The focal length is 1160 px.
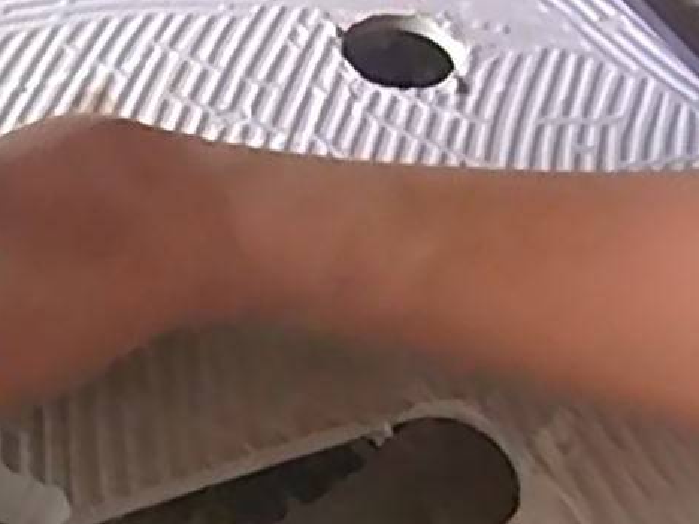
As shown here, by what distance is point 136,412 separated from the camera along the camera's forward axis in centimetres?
33.3

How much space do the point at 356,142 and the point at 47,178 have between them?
158 millimetres

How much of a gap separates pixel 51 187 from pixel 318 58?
183 millimetres

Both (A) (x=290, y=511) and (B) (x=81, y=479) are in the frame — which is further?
(A) (x=290, y=511)

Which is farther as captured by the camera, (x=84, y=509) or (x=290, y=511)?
(x=290, y=511)

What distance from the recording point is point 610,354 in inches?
10.75

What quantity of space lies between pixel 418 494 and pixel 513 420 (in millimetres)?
64

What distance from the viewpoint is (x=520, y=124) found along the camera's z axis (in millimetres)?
429

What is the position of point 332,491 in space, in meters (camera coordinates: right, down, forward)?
(-0.006, 0.077, 0.390)

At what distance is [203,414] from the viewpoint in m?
0.33

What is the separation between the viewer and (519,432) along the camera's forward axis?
34.2cm

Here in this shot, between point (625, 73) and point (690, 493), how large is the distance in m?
0.18

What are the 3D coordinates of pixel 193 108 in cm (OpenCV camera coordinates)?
(-5.7, -5.6, 41.9)

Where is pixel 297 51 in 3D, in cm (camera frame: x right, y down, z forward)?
(-2.0, -8.1, 44.3)

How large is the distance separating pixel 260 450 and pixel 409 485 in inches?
3.27

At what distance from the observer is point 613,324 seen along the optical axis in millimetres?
273

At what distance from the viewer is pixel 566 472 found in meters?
0.33

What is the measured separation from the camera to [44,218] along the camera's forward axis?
278 mm

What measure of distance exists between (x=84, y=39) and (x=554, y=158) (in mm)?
183

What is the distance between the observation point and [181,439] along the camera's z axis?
1.078 feet
